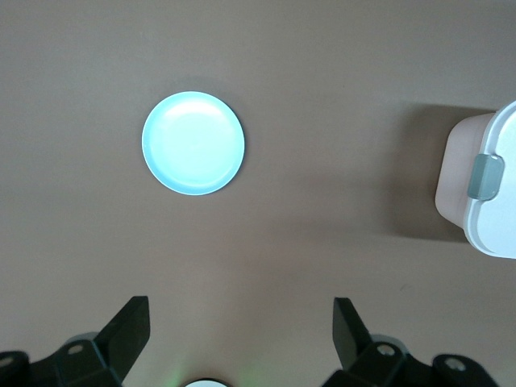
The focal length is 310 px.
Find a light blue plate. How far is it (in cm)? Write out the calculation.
Position in the image: (192, 137)
Edges: (193, 92), (193, 194)
Size in pixels = 194 − 92 = 102 px
True size ≈ 18.5 cm
Distance from the camera = focal length × true size ÷ size in pixels = 310 × 18.5 ÷ 102 = 56.2 cm
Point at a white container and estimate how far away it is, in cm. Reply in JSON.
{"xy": [476, 197], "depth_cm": 44.6}
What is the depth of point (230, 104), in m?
0.567
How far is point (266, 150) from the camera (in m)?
0.585
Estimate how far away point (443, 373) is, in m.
0.093
